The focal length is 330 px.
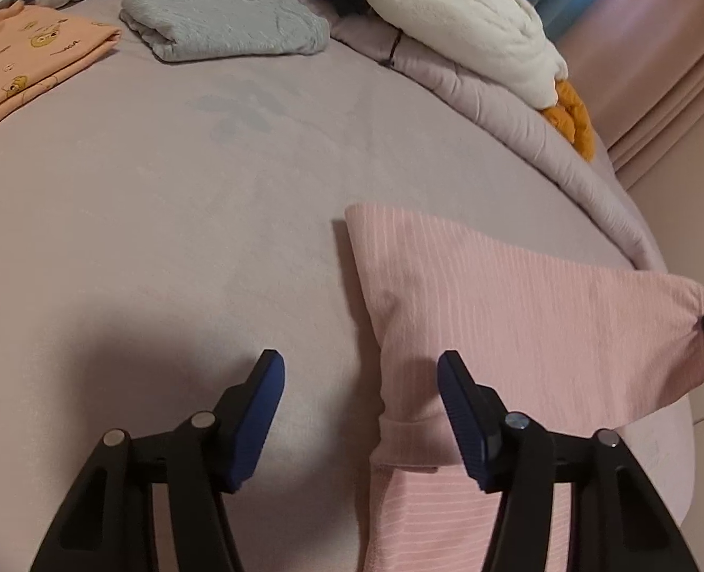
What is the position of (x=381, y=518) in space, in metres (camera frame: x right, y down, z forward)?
(0.012, 0.105, 0.118)

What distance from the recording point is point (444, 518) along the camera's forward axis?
13.2cm

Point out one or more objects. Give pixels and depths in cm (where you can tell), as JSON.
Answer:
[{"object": "bed", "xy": [154, 247], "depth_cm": 14.1}, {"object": "folded grey garment", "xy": [227, 19], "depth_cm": 23.5}, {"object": "pink striped garment", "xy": [497, 309]}, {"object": "folded orange shirt", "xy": [21, 51]}]

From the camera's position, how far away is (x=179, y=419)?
11.2 cm

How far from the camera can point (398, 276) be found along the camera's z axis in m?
0.171

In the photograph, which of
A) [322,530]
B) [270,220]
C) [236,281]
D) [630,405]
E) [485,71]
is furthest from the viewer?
[485,71]

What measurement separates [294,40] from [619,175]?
1697 mm

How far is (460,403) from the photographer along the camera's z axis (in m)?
0.098

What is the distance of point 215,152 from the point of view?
0.188m

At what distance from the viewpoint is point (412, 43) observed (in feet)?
1.313

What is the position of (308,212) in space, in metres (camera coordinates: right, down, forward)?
(-0.028, -0.046, 0.199)

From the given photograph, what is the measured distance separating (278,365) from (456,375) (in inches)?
2.53

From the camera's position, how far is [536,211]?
1.295ft

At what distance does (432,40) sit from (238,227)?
427 mm

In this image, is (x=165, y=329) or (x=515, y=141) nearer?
(x=165, y=329)

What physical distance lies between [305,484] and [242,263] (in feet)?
0.366

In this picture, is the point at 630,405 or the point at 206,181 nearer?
the point at 206,181

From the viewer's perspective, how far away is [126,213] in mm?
140
